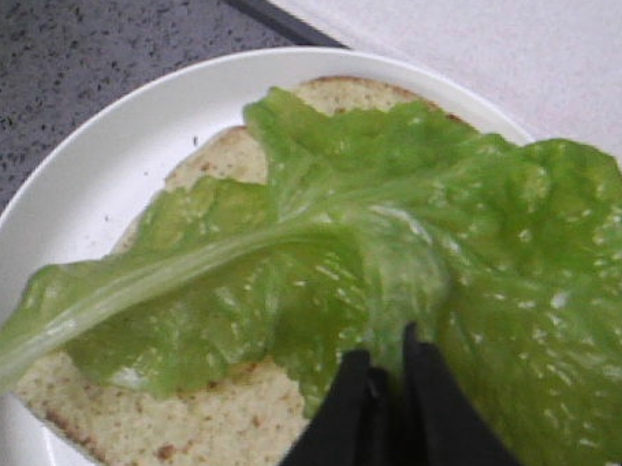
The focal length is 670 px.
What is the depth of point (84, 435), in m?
0.175
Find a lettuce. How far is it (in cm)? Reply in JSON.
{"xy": [394, 217], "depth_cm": 15.1}
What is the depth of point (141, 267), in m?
0.159
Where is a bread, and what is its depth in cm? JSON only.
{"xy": [190, 454], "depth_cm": 17.2}
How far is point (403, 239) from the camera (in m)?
0.147
